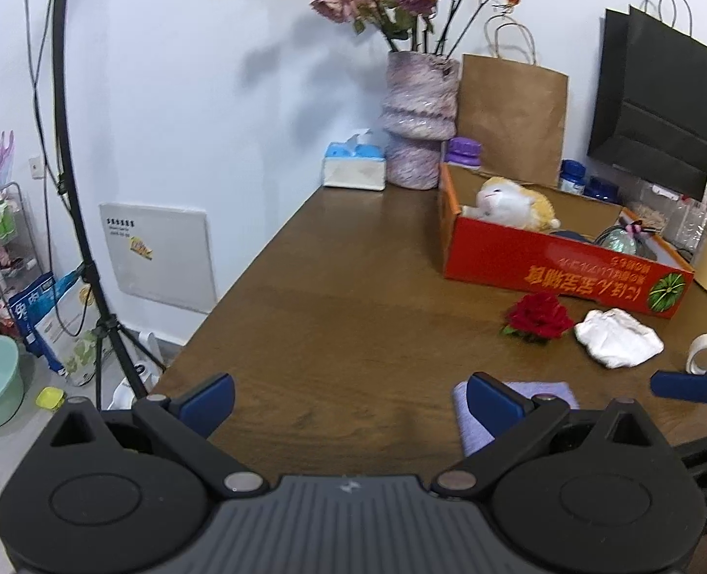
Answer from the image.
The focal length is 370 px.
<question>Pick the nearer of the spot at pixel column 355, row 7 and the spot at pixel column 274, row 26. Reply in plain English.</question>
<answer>The spot at pixel column 355, row 7 is the nearer one.</answer>
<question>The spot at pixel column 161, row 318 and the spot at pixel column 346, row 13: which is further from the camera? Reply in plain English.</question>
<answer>The spot at pixel column 161, row 318.</answer>
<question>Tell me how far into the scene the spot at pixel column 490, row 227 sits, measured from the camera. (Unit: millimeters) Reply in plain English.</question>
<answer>I'd say 322 mm.</answer>
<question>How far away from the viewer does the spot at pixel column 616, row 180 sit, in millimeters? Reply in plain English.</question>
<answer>Its depth is about 580 mm.</answer>
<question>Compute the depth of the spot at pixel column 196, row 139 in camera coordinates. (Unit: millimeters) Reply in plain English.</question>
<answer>That's 753 mm.</answer>
